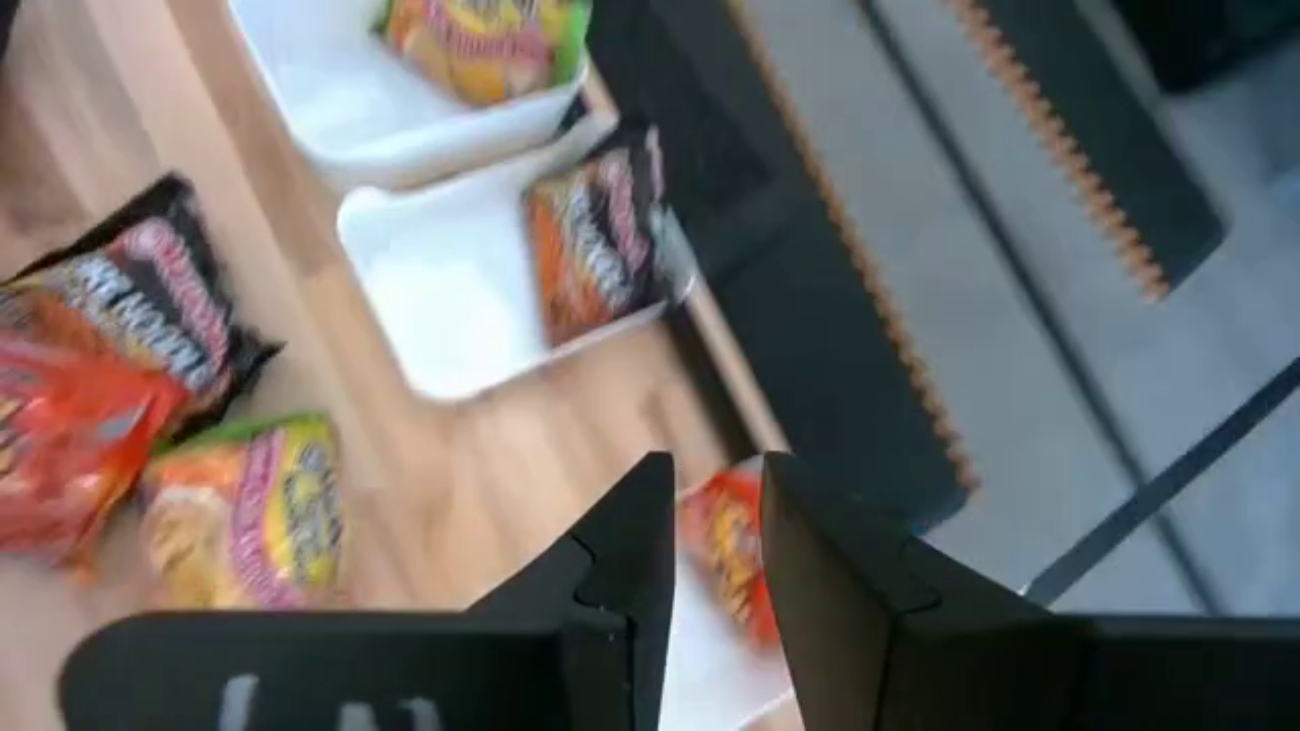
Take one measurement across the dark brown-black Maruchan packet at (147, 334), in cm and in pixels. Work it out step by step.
Physical size ≈ 13.3 cm
Endpoints: (83, 236), (207, 425)
Size in pixels = √((207 − 83)² + (425 − 236)²) = 226 px
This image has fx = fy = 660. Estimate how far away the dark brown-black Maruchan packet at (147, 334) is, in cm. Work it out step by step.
Distance from the camera = focal length × physical size ÷ size in pixels = 660 × 13.3 ÷ 226 = 38.8 cm
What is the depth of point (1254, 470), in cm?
193.0
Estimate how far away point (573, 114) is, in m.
0.53
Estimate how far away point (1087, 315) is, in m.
1.84
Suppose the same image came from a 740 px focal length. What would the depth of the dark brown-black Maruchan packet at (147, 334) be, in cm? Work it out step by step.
Distance from the camera = focal length × physical size ÷ size in pixels = 740 × 13.3 ÷ 226 = 43.5 cm
